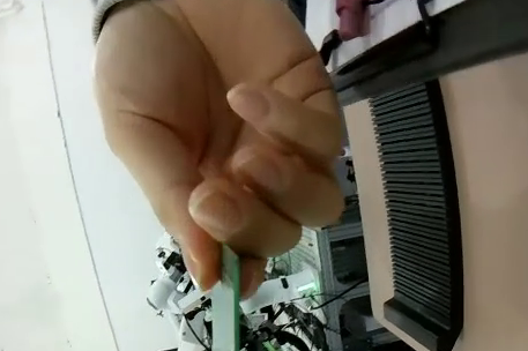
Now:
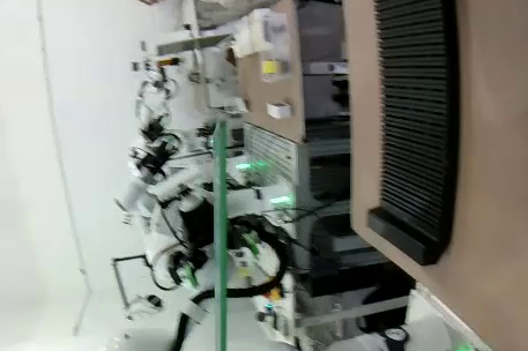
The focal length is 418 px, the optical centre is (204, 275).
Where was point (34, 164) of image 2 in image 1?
[65, 260]
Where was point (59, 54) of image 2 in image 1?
[83, 151]
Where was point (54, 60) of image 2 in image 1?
[79, 156]
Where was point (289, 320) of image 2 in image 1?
out of view
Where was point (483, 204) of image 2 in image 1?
[489, 291]
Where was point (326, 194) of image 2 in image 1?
[351, 275]
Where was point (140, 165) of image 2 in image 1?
[167, 264]
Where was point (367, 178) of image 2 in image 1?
[382, 270]
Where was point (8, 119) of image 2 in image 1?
[38, 216]
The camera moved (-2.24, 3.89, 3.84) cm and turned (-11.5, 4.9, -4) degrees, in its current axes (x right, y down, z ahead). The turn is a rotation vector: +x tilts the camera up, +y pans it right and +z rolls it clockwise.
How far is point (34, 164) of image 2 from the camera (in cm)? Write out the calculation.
Same point in image 1: (65, 260)
Lens distortion: too large to triangulate
Depth by eye ~ 462.9 cm
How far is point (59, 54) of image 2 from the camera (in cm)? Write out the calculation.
Same point in image 1: (83, 151)
Lens distortion: too large to triangulate
Depth by eye ~ 413.6 cm
